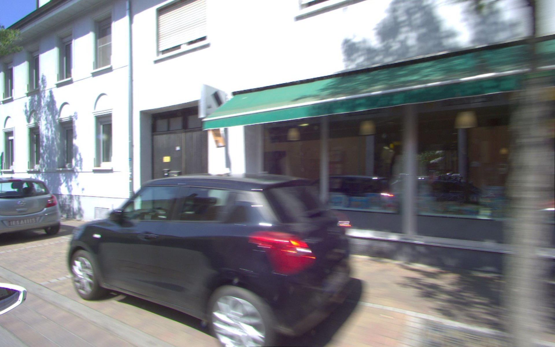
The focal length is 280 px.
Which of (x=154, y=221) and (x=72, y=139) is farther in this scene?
(x=72, y=139)

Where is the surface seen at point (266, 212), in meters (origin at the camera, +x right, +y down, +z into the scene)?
(-0.10, 0.28, 2.47)

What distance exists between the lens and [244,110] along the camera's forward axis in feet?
17.7

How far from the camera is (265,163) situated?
257 inches

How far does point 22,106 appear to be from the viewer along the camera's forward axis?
12.4 meters

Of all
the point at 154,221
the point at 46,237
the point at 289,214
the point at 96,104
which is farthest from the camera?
the point at 96,104

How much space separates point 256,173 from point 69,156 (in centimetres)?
912

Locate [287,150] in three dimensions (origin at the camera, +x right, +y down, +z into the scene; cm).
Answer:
(33, -92, 957)

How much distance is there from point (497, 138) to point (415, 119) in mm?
4740

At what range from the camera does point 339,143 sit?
9.98 meters

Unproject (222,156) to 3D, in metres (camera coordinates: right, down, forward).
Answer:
(-1.33, -0.51, 6.84)

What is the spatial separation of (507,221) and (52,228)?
10069 millimetres

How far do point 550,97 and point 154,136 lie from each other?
9.02 m

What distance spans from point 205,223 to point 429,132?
9.83m

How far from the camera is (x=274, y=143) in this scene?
6.96 metres

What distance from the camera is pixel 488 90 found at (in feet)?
10.6

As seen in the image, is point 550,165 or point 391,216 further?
point 391,216

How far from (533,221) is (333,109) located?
9.15 feet

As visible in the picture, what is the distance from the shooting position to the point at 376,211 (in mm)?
5284

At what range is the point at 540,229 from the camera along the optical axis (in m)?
1.77

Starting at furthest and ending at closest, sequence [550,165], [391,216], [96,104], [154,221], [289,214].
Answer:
[96,104] → [391,216] → [154,221] → [289,214] → [550,165]

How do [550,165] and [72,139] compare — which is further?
[72,139]

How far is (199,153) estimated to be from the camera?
7.89 meters
